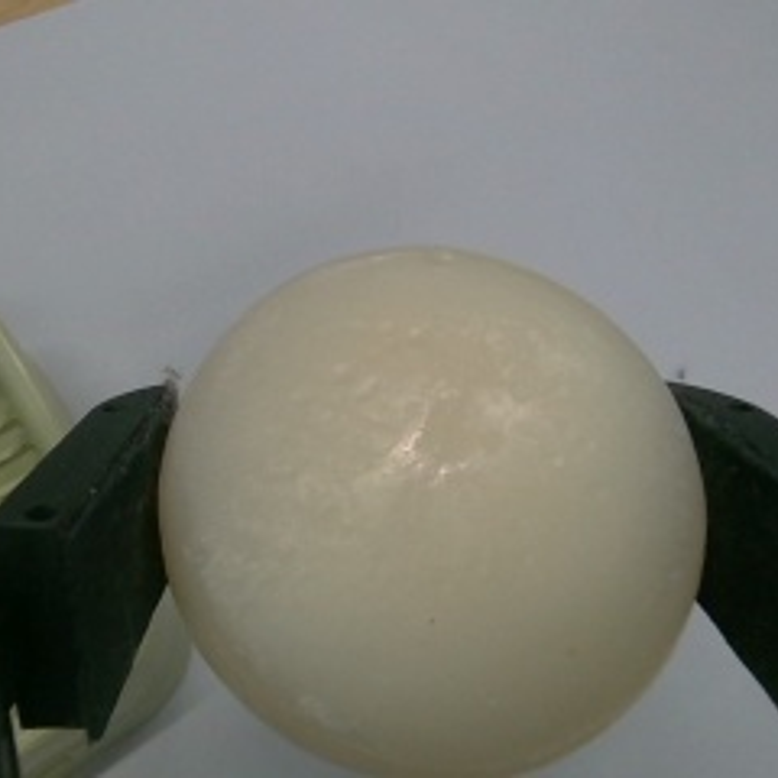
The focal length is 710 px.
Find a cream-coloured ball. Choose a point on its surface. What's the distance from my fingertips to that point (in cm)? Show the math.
Where the fingertips would meet: pixel (403, 436), depth ~ 11.4 cm
Cream-coloured ball: pixel (436, 510), depth ~ 7.1 cm
Ahead = object depth - fingertip depth = 7.1 - 11.4 = -4.3 cm
Right of the fingertips ~ 0.0 cm
Down from the fingertips ~ 0.5 cm
Straight-line distance = sqrt(ahead**2 + right**2 + down**2) = sqrt((-4.3)**2 + 0.0**2 + 0.5**2) = 4.3 cm
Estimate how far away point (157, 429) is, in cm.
8.6
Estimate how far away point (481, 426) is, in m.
0.074
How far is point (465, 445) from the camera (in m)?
0.073
